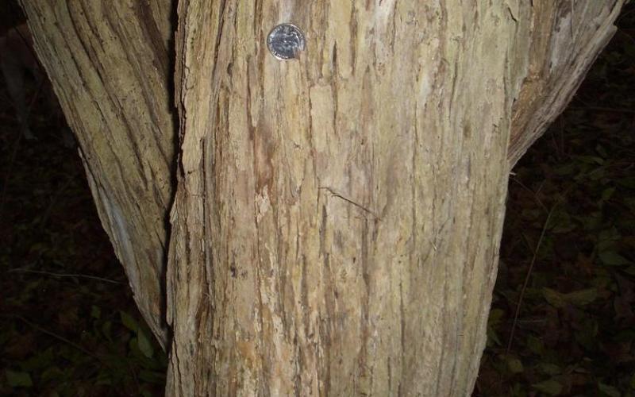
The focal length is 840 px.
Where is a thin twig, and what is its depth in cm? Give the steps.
Pixel: (527, 279)
Opposite edges: (505, 352), (554, 204)
Size in the image = √((554 - 505)² + (352 - 204)²) = 156 px
Actual size ≈ 22.5 cm
Depth = focal length × actual size / size in the image = 840 × 22.5 / 156 = 121.2 cm
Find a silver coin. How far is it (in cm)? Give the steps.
Pixel: (286, 41)
Opposite edges: (269, 48), (303, 33)
Size in the image = √((303 - 269)² + (48 - 33)²) = 37 px
Actual size ≈ 2.4 cm
Depth = focal length × actual size / size in the image = 840 × 2.4 / 37 = 54.5 cm
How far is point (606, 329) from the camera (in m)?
1.20
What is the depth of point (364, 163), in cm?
54.9
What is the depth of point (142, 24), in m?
0.63
